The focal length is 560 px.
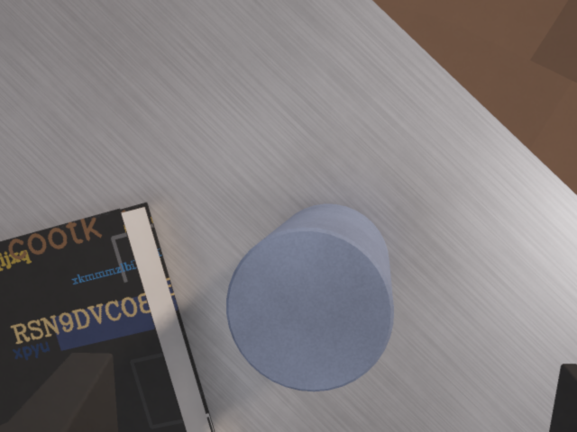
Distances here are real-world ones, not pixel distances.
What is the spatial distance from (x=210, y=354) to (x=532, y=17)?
200 mm

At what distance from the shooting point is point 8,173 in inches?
10.43

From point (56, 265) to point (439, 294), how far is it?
16.3 cm

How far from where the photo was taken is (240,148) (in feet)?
0.807

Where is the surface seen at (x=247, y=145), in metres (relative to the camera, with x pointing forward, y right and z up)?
(0.245, -0.018, 0.031)

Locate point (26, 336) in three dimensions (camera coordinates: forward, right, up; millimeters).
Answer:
(242, -113, -52)

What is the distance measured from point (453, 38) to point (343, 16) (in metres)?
0.046

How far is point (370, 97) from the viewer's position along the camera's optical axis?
0.234 m

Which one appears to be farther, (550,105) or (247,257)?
(550,105)

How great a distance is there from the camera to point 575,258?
0.229 metres

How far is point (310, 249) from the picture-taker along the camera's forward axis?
0.558 ft

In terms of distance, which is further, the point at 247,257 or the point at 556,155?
the point at 556,155

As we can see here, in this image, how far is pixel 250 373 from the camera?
258 millimetres

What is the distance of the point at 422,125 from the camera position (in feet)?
0.763

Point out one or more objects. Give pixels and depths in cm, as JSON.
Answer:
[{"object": "cylinder", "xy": [314, 300], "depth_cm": 17.2}]

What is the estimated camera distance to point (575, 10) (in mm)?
218

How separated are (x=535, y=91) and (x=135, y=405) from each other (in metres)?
0.211
